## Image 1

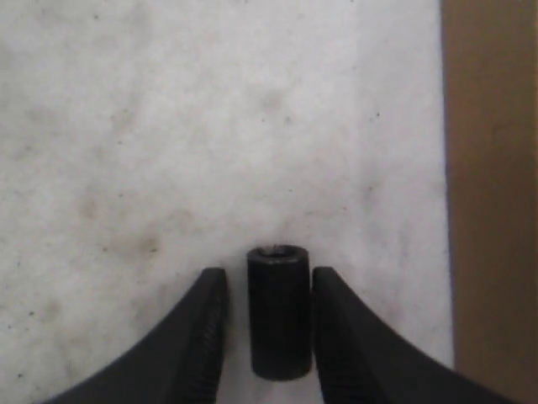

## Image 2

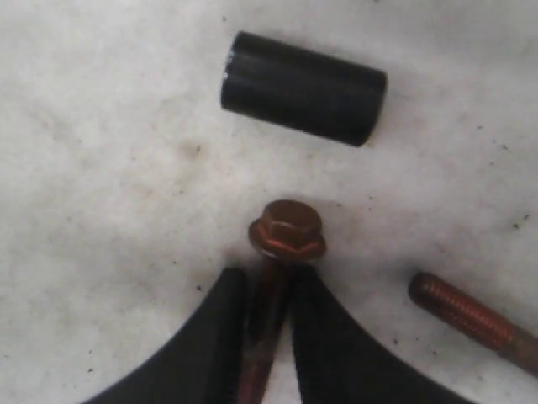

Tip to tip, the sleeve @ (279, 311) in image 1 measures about 3.6 centimeters.
